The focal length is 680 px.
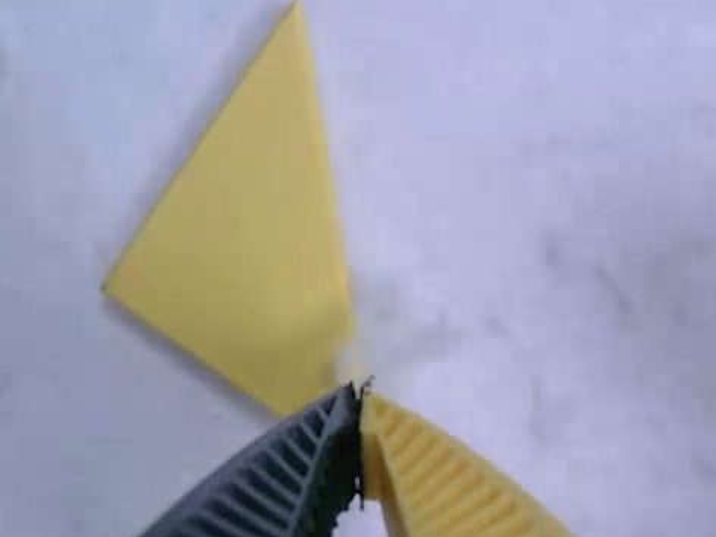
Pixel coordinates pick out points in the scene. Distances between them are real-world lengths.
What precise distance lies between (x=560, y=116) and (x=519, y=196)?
1.8 cm

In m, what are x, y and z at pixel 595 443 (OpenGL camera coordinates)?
(0.052, -0.038, -0.145)

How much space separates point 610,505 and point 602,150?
0.252 ft

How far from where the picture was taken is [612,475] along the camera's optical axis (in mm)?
146

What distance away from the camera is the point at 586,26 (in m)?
0.137

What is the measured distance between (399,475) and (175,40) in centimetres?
9.6

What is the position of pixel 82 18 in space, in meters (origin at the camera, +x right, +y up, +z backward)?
(-0.055, 0.050, -0.143)

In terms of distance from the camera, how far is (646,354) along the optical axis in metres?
0.143

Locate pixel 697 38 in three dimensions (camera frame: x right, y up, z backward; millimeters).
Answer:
(68, 46, -136)

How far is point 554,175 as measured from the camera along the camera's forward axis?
0.140 metres

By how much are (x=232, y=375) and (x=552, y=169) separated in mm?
78

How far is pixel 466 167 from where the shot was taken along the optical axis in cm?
14.1

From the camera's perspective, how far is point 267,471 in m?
0.105

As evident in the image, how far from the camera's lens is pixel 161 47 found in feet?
0.468

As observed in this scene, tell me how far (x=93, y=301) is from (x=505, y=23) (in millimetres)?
103

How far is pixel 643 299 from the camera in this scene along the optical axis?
0.142m

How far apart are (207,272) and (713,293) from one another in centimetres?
10.5

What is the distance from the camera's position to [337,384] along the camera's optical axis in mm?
140
